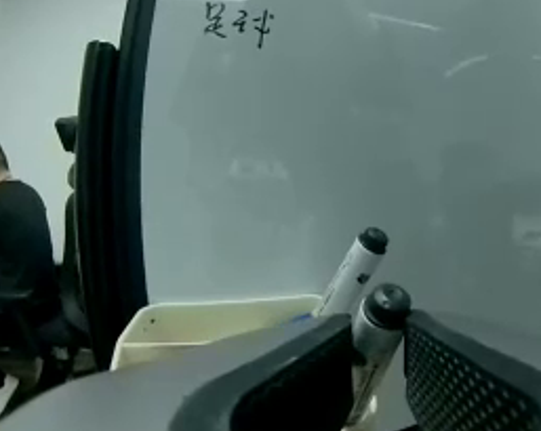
(1) the depth at the point at (x=537, y=186) (centimetres)? Roughly is fine. Tell me briefly.
Solution: Depth: 24 centimeters.
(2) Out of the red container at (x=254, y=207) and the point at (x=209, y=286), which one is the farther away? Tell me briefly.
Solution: The camera can't see the red container from here.
(3) Relative to the camera, is the point at (x=97, y=169) nearer than the point at (x=466, y=158)? True or false?
Solution: True.
(4) Locate a whiteboard marker and estimate the distance from the camera (centimetres).
Solution: (x=379, y=316), 10 centimeters
